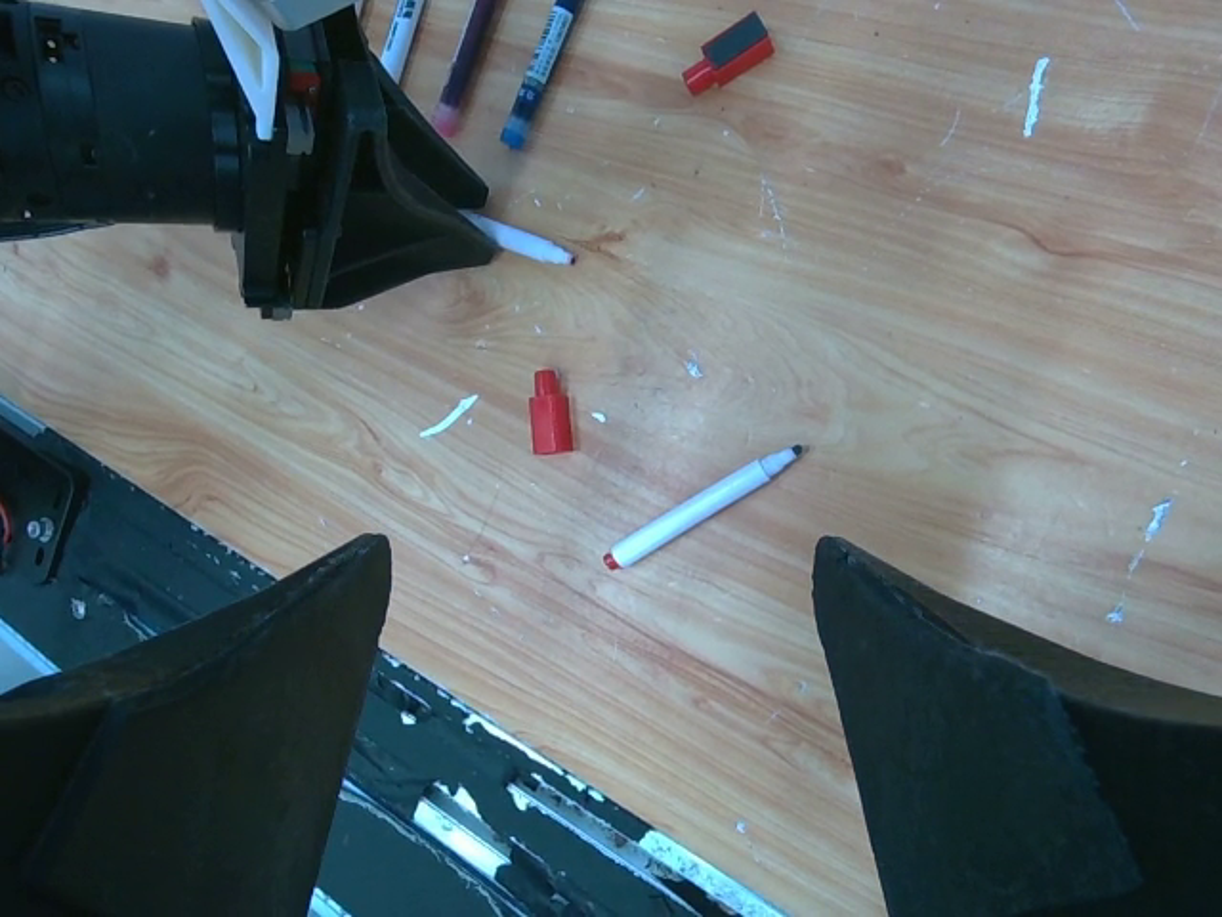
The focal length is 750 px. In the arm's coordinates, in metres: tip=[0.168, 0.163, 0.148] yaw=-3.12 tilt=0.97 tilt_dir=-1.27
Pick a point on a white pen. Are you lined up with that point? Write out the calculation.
White pen: pixel (753, 476)
Going straight down, the gripper lands at: (727, 525)
Offset right in the picture ≈ 0.011 m
Offset up in the picture ≈ 0.019 m
Picture right, in the arm's axes = (cos(yaw), sin(yaw)) = (cos(-3.12), sin(-3.12)) = (-1.000, -0.022)
Picture up, in the arm's axes = (-sin(yaw), cos(yaw)) = (0.022, -1.000)
Move = offset right × picture right + offset up × picture up = 0.011 × (-1.000, -0.022) + 0.019 × (0.022, -1.000) = (-0.011, -0.019) m
Goal = tip + move = (0.168, 0.163) + (-0.011, -0.019) = (0.157, 0.144) m
Distance to move = √((-0.011)² + (-0.019)²) = 0.022 m
Lined up (within 0.02 m)? 0.022 ≥ 0.02, so no
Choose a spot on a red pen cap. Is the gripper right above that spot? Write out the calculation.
Red pen cap: pixel (745, 42)
Going straight down, the gripper lands at: (727, 525)
Offset right in the picture ≈ 0.012 m
Offset up in the picture ≈ 0.177 m
Picture right, in the arm's axes = (cos(yaw), sin(yaw)) = (cos(-3.12), sin(-3.12)) = (-1.000, -0.022)
Picture up, in the arm's axes = (-sin(yaw), cos(yaw)) = (0.022, -1.000)
Move = offset right × picture right + offset up × picture up = 0.012 × (-1.000, -0.022) + 0.177 × (0.022, -1.000) = (-0.008, -0.177) m
Goal = tip + move = (0.168, 0.163) + (-0.008, -0.177) = (0.160, -0.014) m
Distance to move = √((-0.008)² + (-0.177)²) = 0.177 m
Lined up (within 0.02 m)? 0.177 ≥ 0.02, so no
